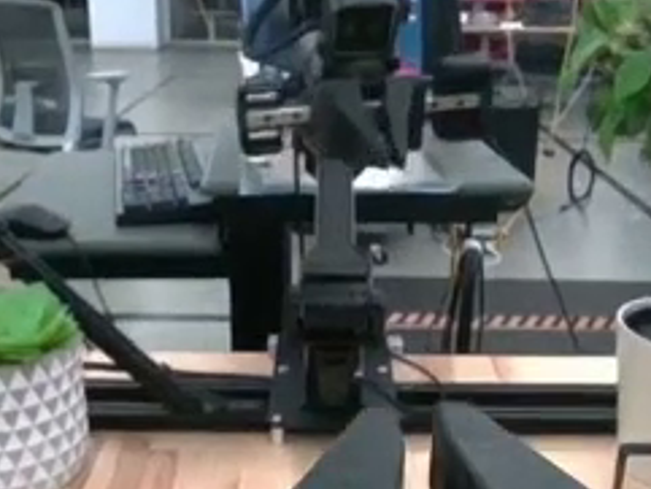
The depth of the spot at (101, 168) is 76.8 inches.
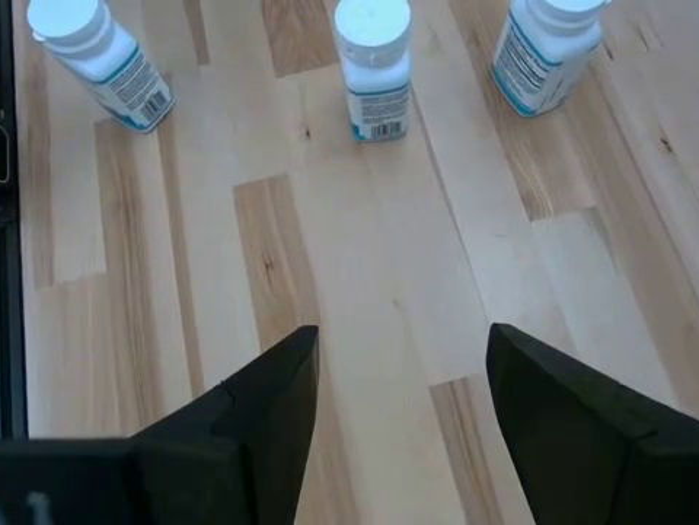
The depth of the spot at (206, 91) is 13.2 inches.
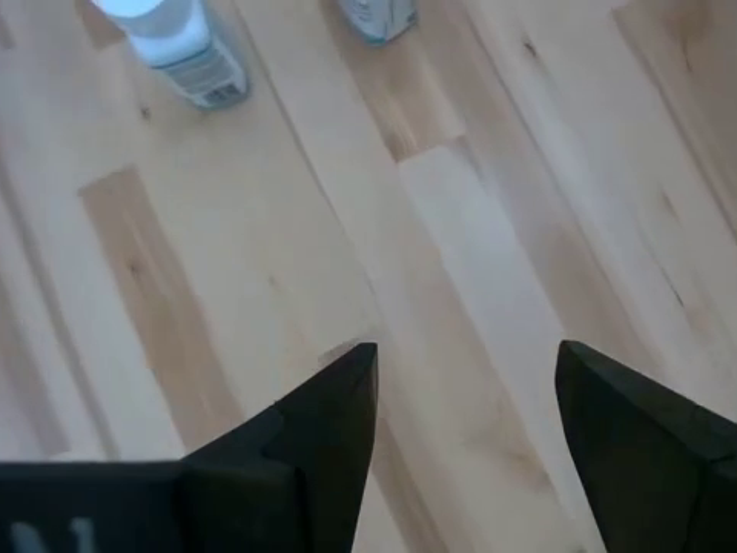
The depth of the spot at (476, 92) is 11.3 inches.
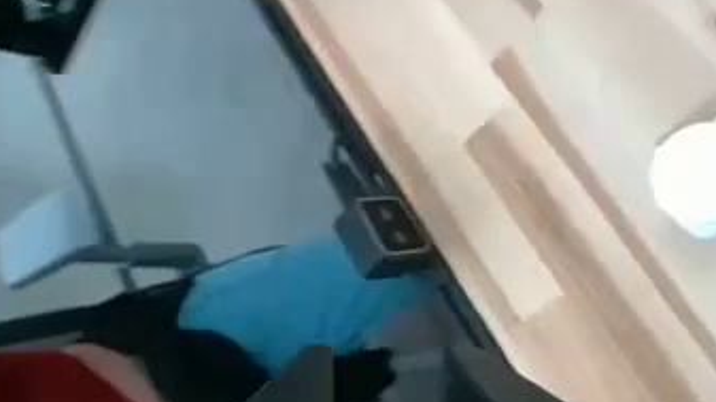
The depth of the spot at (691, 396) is 13.8 inches.
